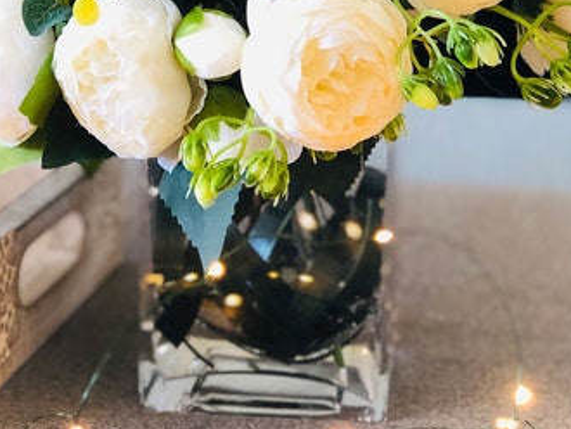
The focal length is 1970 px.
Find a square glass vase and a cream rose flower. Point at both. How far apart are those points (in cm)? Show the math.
Square glass vase: at (272, 308), depth ≈ 93.9 cm
Cream rose flower: at (322, 52), depth ≈ 76.3 cm
Offset in the image plane ≈ 12.3 cm
Depth offset = 93.9 − 76.3 = 17.6 cm
Distance = √(offset in the image plane² + depth offset²) = √(12.3² + 17.6²) = 21.5 cm
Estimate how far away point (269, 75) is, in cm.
77.0
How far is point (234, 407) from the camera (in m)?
0.951
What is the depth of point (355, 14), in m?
0.771
